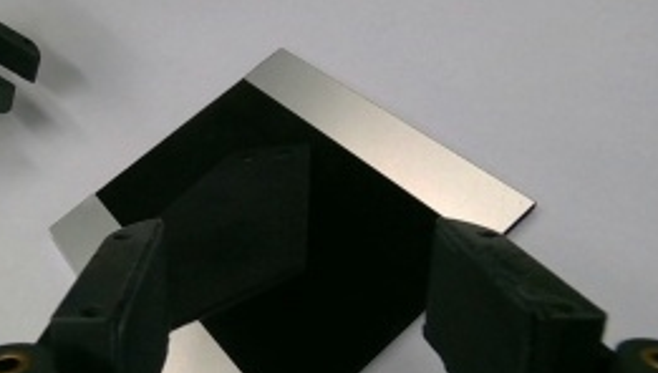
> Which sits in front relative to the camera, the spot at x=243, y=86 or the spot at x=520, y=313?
The spot at x=520, y=313
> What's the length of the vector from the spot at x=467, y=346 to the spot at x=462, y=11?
About 0.253 meters
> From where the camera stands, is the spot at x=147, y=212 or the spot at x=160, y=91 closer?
The spot at x=147, y=212
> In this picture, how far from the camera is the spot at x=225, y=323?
About 0.217 meters
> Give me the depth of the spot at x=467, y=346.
About 0.089 meters
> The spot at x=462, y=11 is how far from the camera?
About 0.308 meters
